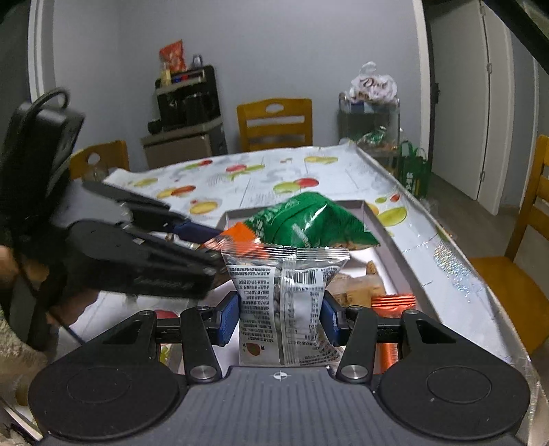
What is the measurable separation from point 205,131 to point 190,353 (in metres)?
1.309

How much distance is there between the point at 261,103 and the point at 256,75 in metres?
0.219

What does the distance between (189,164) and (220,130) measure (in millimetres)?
782

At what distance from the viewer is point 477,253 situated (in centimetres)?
131.9

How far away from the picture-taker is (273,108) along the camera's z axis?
1338 mm

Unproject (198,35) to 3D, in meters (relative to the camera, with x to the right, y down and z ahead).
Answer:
(-0.512, -1.244, 1.174)

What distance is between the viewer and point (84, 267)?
0.096 meters

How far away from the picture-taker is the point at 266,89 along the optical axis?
135.3 cm

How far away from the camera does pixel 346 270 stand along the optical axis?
0.868 feet

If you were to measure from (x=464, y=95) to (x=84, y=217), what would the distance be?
2.711 meters

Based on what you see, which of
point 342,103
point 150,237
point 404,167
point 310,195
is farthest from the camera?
point 404,167

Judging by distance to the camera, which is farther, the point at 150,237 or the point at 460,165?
the point at 460,165

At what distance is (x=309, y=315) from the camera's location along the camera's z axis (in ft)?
0.389

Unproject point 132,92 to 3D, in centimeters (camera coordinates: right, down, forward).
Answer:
(-102.9, -99.1, 136.0)

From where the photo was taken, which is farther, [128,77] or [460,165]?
[460,165]

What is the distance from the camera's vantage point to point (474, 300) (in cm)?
17.5

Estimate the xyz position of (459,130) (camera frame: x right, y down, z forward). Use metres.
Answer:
(1.739, -1.010, 1.886)

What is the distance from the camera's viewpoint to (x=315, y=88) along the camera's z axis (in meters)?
1.337

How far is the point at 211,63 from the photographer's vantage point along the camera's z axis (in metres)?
1.275

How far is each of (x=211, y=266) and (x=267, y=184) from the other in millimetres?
386

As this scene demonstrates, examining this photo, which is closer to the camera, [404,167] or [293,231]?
[293,231]

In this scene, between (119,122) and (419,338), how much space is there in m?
1.930

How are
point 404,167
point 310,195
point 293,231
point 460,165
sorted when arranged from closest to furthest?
point 293,231
point 310,195
point 404,167
point 460,165
